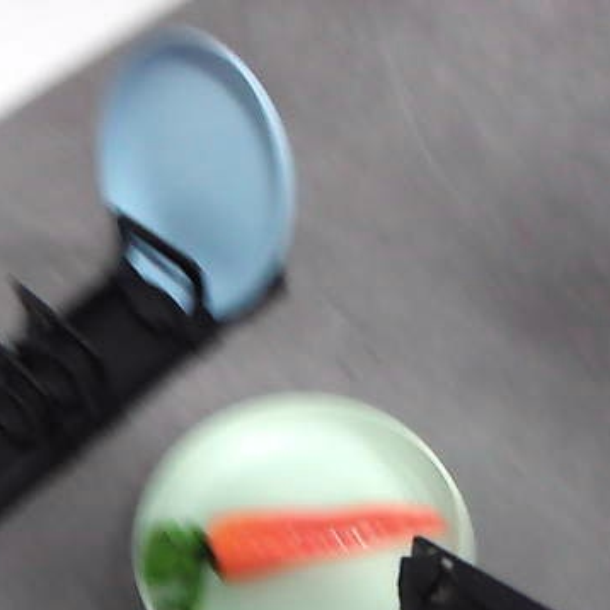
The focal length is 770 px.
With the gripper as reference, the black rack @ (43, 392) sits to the left.
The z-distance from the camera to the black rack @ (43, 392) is 54.2 cm.
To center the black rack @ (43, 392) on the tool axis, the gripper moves 10.9 cm to the left and 10.6 cm down.
